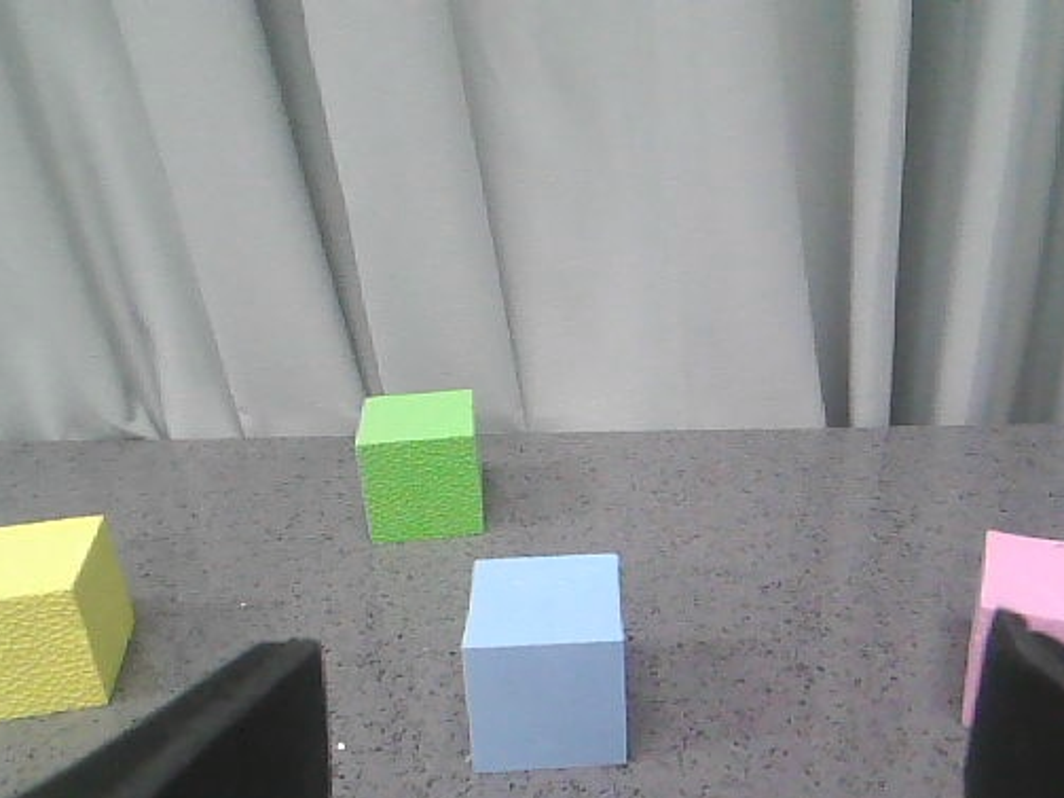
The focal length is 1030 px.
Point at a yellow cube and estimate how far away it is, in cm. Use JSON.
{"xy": [47, 597], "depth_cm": 42.0}
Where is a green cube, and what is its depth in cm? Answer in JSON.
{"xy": [415, 439], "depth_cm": 53.6}
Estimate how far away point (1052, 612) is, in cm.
39.0
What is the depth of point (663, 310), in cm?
65.1
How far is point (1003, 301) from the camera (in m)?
0.661
